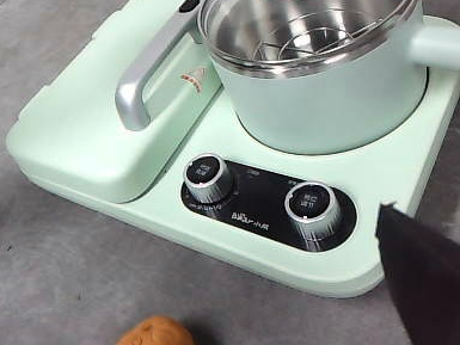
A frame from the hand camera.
**If this picture were projected onto a translucent screen, which side would the lid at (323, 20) be on for someone watching from behind it: left or right?**
left

**Which side of the gripper, from the camera's view, would an incorrect description put the lid on, right or left?**
left

